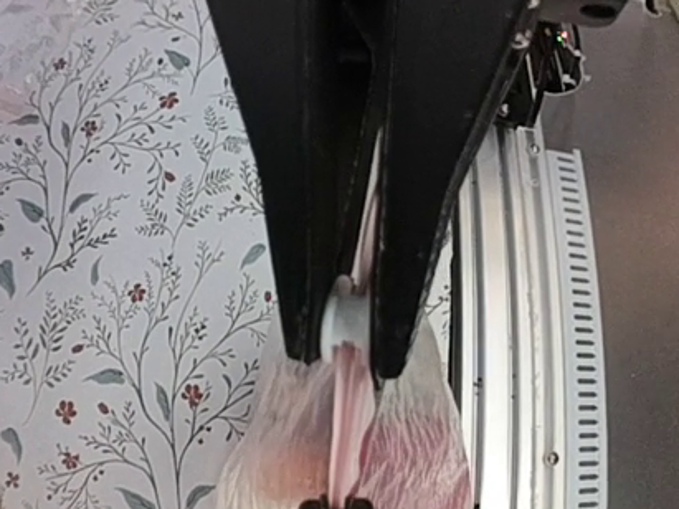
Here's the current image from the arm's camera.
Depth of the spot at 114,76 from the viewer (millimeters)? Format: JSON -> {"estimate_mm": 480}
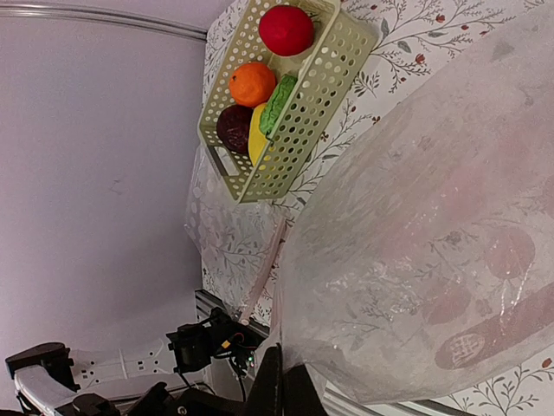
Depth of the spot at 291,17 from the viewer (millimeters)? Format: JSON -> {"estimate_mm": 336}
